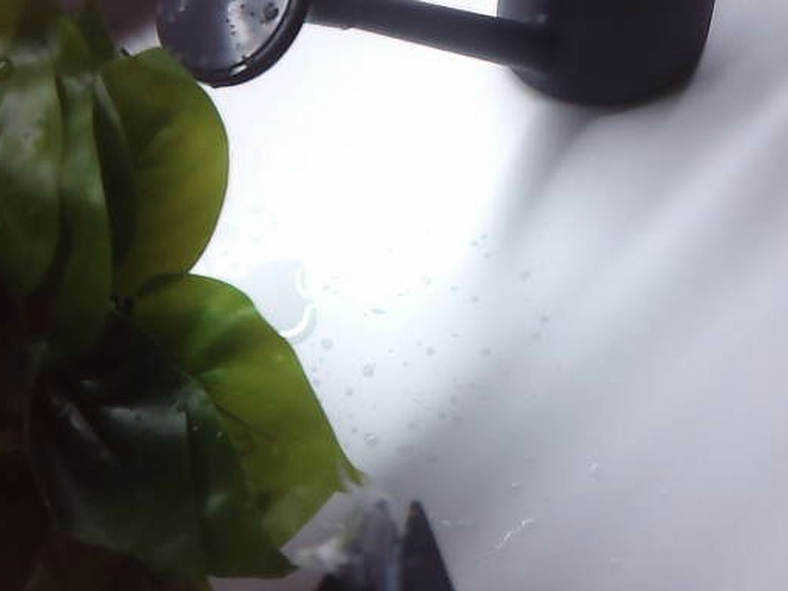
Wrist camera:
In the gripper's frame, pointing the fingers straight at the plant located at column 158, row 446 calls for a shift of 6 cm left and 4 cm down.
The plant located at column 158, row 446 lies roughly 9 cm from the fingertips.
